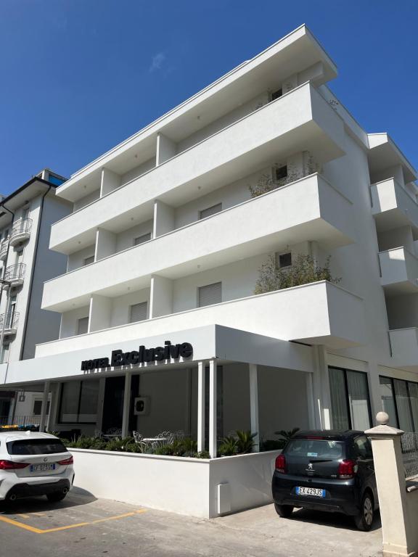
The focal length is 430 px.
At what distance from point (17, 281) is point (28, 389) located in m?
10.7

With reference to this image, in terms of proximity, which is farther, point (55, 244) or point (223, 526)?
point (55, 244)

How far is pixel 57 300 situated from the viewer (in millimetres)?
21562

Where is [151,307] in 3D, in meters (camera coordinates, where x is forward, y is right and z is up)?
(17.12, -2.30, -1.17)

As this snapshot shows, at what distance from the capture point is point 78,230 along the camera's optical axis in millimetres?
22047

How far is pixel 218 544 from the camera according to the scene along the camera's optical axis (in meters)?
7.08

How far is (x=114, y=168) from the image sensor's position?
22.3 meters

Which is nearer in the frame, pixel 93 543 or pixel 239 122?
pixel 93 543

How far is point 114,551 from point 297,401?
790 centimetres

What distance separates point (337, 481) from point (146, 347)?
6.13 meters

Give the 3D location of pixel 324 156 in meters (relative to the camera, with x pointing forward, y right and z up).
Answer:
(15.38, 4.14, 4.37)

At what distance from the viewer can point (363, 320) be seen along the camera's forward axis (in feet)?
45.0

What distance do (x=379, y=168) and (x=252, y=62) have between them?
9.86 metres

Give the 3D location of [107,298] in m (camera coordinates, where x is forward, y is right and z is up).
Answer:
(20.66, -4.86, -0.96)

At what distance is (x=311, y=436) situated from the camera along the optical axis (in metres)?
8.73

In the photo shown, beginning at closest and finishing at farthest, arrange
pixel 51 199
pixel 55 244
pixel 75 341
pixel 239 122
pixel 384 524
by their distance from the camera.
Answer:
pixel 384 524 < pixel 239 122 < pixel 75 341 < pixel 55 244 < pixel 51 199

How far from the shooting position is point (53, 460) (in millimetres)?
9945

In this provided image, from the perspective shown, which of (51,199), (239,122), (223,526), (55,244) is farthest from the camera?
(51,199)

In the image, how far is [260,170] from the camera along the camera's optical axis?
53.2ft

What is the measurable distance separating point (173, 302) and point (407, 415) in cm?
1151

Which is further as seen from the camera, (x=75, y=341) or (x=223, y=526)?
(x=75, y=341)

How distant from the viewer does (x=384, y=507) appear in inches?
245

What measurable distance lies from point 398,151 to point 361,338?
12600mm
